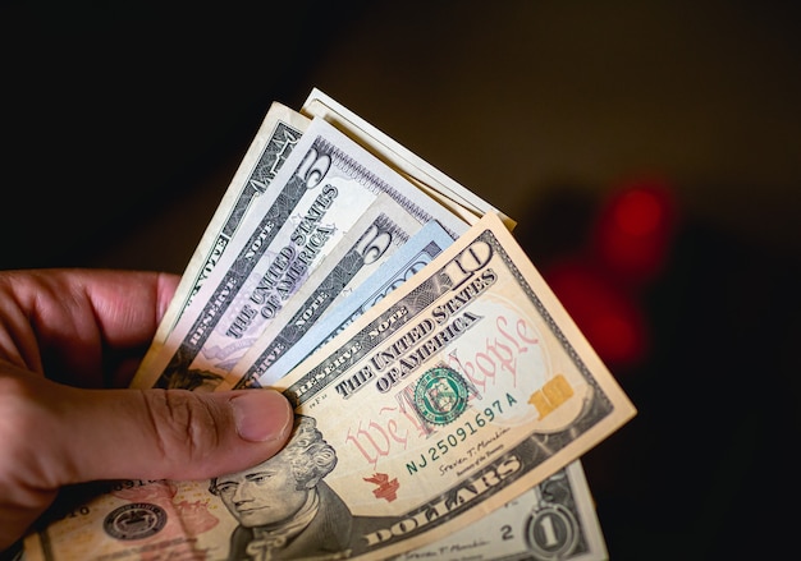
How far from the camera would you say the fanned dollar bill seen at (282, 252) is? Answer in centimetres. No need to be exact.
The camera is 24 cm from the fanned dollar bill seen at (282, 252).
